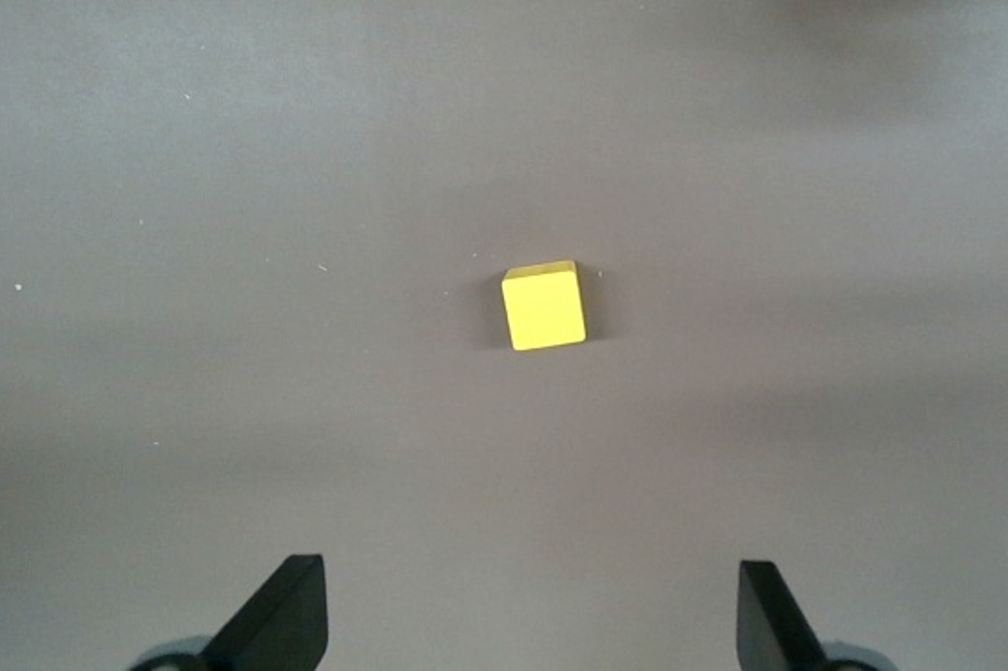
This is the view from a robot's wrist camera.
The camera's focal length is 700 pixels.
* **the yellow block seen at (541, 292) depth (from camera):** 0.464 m.
* **width of the yellow block seen at (541, 292):** 0.049 m.
